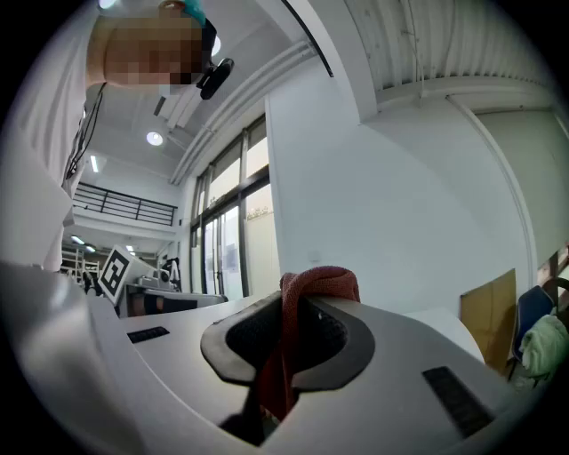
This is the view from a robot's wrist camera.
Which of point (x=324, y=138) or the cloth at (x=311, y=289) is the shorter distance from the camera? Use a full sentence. Out of point (x=324, y=138) and the cloth at (x=311, y=289), closest to the camera is the cloth at (x=311, y=289).
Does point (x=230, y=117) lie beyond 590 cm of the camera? no
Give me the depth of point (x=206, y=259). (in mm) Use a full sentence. The depth of point (x=206, y=259) is 2717 mm.
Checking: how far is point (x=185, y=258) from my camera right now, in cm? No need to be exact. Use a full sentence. The camera is separated from point (x=185, y=258) by 320 cm.
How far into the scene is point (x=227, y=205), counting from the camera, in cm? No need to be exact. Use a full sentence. From the viewpoint of this photo, point (x=227, y=205) is 258 cm away.
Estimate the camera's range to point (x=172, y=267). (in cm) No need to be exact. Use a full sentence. The z-distance from the camera to point (x=172, y=267) is 276 cm.
